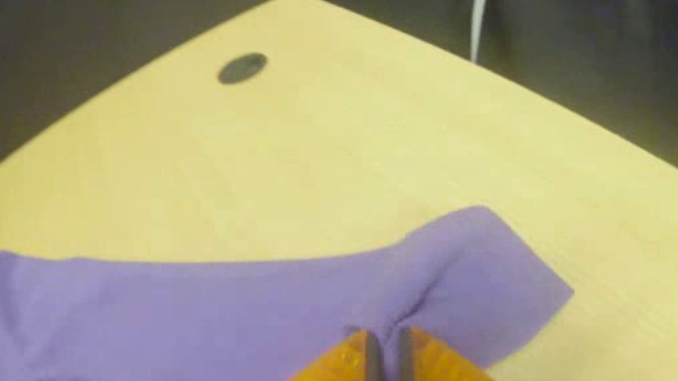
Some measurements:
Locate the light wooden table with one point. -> x=278, y=160
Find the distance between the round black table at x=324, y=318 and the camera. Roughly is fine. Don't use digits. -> No round black table in view
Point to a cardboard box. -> No cardboard box in view
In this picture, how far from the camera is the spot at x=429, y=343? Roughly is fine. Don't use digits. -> Thirteen centimetres
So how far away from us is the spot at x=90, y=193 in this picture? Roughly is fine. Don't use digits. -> Thirty-four centimetres
